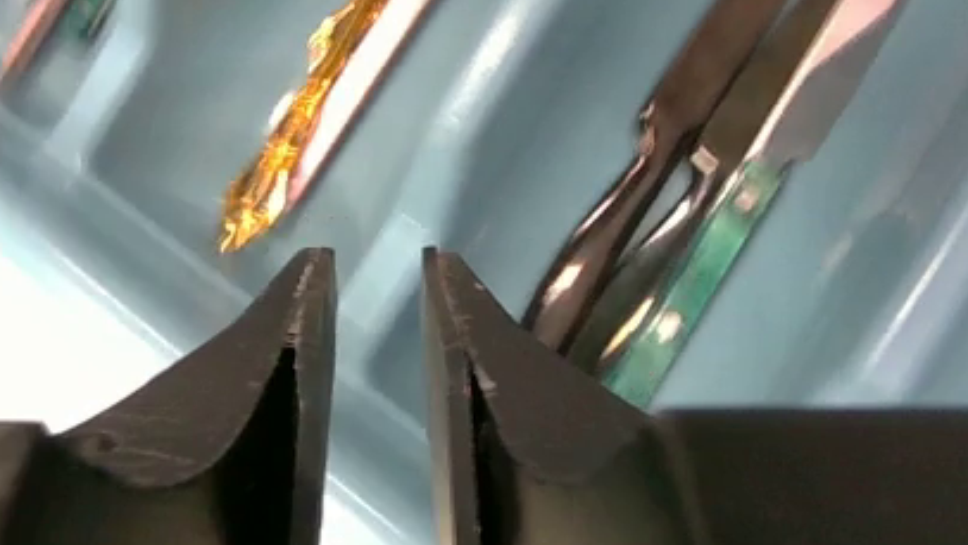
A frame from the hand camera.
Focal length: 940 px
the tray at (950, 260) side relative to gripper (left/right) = Right
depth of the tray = 0.224 m
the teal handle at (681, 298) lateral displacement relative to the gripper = 0.095 m to the right
